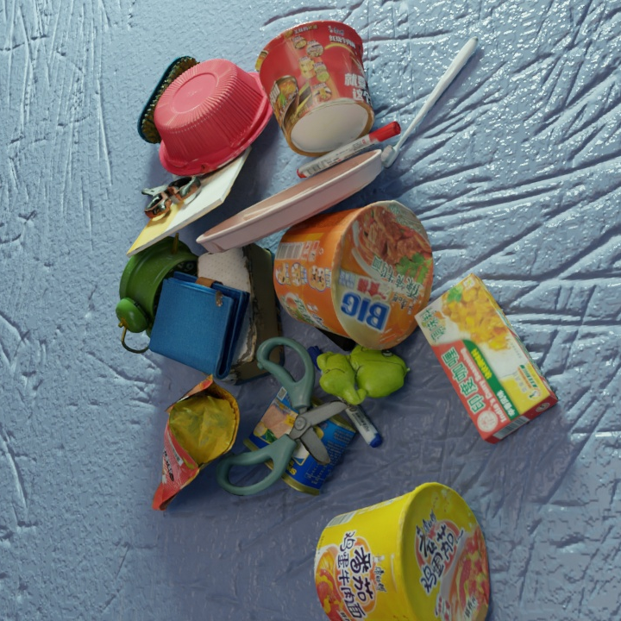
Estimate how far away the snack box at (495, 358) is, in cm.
77.6
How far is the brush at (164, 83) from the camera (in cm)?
119.0
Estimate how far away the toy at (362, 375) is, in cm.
81.6
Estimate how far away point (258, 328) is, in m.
0.935
